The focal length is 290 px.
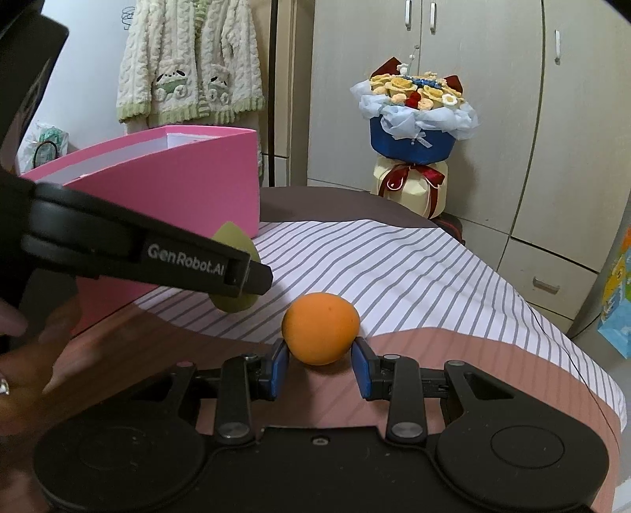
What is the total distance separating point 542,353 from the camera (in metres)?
0.183

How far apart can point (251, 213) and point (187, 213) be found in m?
0.075

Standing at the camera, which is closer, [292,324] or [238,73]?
[292,324]

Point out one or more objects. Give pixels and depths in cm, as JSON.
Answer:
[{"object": "orange soft ball", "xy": [320, 328], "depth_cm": 13.5}]

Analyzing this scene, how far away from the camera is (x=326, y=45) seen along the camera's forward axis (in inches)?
28.12

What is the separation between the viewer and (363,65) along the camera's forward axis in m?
0.702

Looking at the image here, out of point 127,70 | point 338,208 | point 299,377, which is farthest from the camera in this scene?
point 127,70

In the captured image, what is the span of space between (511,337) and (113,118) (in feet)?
5.643

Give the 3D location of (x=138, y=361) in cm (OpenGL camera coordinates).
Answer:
(-11.8, -5.4, -16.1)

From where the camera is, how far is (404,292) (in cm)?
23.3

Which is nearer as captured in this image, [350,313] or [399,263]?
[350,313]

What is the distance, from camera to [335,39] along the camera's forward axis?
0.690 meters

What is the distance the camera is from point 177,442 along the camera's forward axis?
0.160 ft

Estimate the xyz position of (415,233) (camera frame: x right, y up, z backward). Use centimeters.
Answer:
(11.9, 5.7, -34.5)

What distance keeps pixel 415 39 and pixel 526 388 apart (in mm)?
867

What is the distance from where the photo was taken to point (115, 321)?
0.187 m

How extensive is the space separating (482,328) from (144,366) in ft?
0.807

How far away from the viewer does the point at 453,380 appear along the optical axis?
3.05 inches
